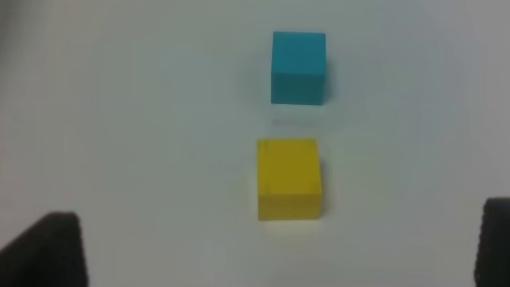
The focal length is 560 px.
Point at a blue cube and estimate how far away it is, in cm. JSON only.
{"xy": [297, 67], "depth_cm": 40.8}
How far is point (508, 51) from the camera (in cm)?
45.8
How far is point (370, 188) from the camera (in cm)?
38.6
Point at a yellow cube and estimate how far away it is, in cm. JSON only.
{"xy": [290, 178], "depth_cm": 35.8}
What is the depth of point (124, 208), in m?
0.384
